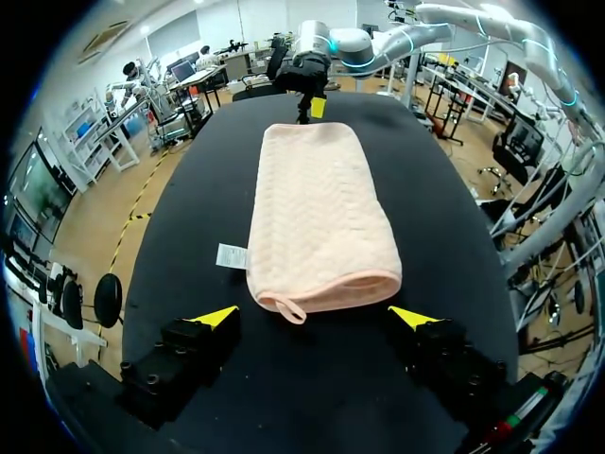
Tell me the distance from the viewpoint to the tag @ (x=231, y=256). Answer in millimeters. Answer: Depth: 241 mm.
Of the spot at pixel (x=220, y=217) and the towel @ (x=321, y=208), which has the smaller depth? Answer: The towel @ (x=321, y=208) is closer.
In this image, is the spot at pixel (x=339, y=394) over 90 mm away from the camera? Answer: Yes
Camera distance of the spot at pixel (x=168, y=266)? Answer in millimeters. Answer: 258 mm from the camera.
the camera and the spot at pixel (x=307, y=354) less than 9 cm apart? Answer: No
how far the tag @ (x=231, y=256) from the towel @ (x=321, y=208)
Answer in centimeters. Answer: About 13.2 cm.
